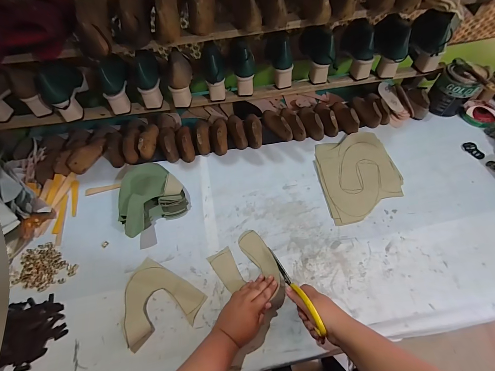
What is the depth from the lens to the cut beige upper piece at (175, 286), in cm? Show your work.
Opposite edges: (177, 275), (131, 350)
Real size parallel to the image plane ≈ 19.3 cm
Apparent size = √((177 − 131)² + (350 − 275)²) = 88 px
Focal length ≈ 250 px
Distance = focal length × real size ÷ apparent size = 250 × 19.3 ÷ 88 = 54.8 cm
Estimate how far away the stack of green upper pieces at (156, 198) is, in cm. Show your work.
Opposite edges: (118, 219), (183, 187)
Real size parallel to the image plane ≈ 19.7 cm
Apparent size = √((183 − 118)² + (219 − 187)²) = 72 px
Distance = focal length × real size ÷ apparent size = 250 × 19.7 ÷ 72 = 68.4 cm
